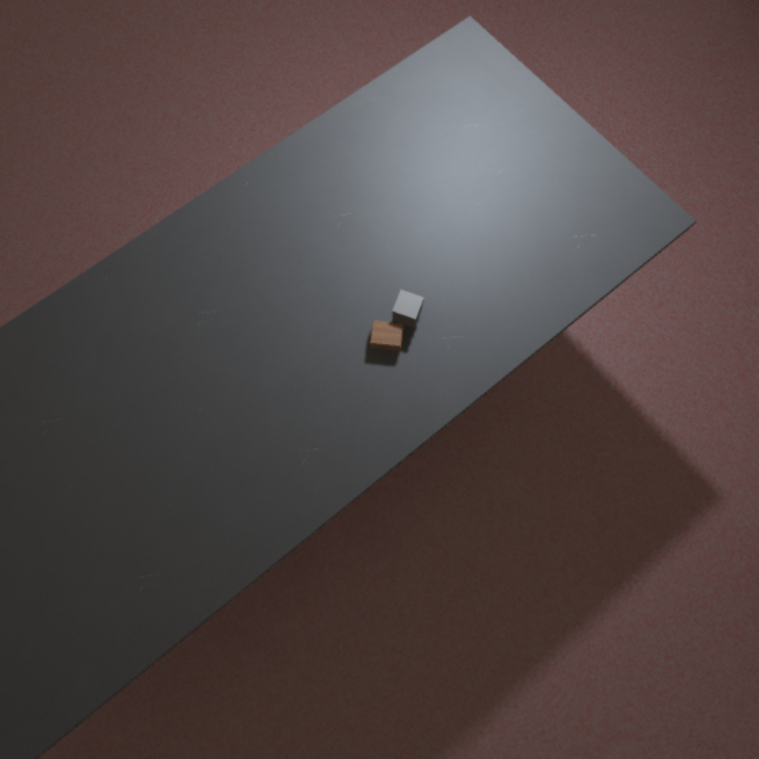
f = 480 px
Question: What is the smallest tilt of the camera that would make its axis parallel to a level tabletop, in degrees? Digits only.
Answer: 76

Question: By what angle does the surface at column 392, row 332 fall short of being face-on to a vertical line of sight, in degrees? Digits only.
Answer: 0

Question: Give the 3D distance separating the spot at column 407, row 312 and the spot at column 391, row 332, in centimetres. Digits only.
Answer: 4.0

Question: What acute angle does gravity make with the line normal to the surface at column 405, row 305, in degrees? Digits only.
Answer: 0

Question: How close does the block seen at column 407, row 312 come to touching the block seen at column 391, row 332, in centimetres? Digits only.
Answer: 0.7

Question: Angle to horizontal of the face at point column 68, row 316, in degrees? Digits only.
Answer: 0

